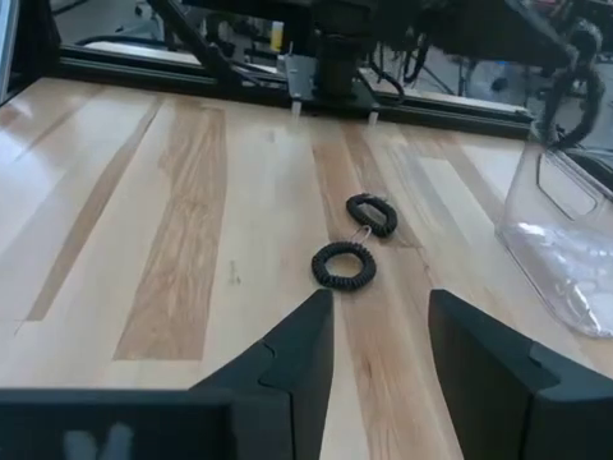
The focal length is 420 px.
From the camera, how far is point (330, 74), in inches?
21.6 in
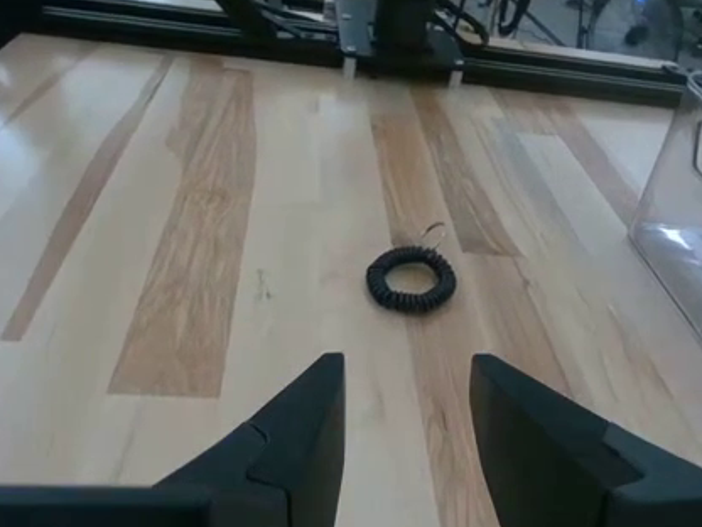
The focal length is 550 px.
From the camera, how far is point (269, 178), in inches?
14.7 in
